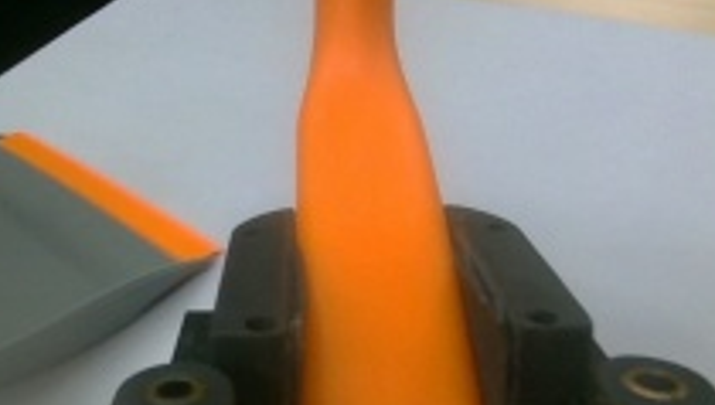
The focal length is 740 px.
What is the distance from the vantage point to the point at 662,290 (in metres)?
0.221

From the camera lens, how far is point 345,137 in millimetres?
100

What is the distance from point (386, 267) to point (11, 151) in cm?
32.4

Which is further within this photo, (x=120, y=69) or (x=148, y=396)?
(x=120, y=69)

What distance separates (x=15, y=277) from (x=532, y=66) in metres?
0.232

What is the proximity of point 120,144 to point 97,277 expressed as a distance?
95 mm

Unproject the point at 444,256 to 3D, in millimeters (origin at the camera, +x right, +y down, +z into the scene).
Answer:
(11, 7, 93)

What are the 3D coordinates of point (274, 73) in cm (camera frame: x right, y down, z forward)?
(-4.2, -6.4, 36.9)

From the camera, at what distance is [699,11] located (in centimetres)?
35.6

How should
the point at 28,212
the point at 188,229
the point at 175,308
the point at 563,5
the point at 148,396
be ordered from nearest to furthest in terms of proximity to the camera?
the point at 148,396 < the point at 175,308 < the point at 188,229 < the point at 28,212 < the point at 563,5

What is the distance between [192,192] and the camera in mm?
312

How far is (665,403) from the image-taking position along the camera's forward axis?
6.7cm

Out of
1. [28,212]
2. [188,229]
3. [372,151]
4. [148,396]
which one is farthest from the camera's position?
[28,212]

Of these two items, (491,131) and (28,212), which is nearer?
(491,131)

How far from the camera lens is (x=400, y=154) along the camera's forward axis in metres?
0.098

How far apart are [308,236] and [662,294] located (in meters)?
0.160

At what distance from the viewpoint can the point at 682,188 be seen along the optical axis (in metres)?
0.249

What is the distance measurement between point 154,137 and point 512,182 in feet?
0.573

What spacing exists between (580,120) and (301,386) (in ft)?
0.756

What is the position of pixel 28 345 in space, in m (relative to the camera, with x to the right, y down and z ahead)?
(-0.107, 0.047, 0.232)

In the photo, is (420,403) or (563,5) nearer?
(420,403)

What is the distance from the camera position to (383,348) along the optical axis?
83 mm

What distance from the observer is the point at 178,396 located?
0.070m
